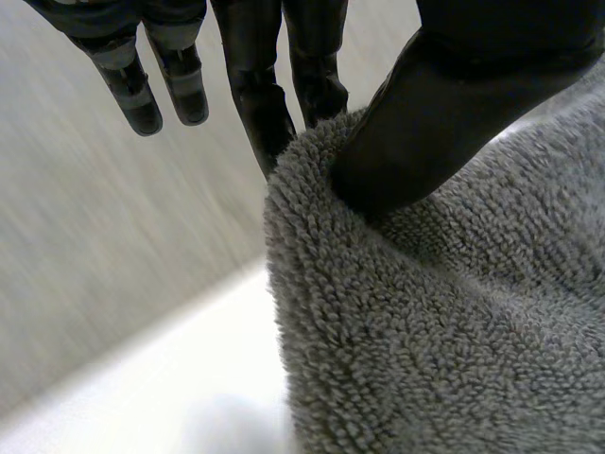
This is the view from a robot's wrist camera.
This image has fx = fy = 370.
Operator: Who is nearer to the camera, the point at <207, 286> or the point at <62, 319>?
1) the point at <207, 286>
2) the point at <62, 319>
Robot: 2
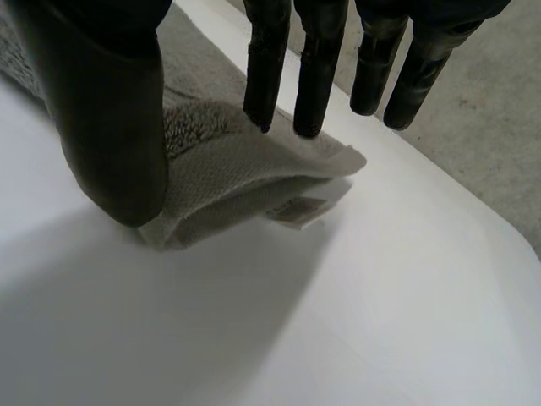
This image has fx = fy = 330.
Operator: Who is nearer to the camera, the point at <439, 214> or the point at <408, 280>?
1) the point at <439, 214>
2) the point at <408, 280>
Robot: 2
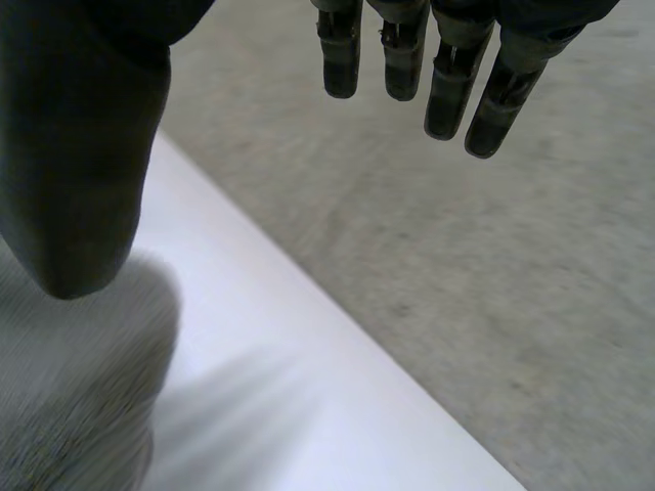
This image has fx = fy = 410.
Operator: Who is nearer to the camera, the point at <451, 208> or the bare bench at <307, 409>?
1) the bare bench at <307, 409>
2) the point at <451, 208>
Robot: 1
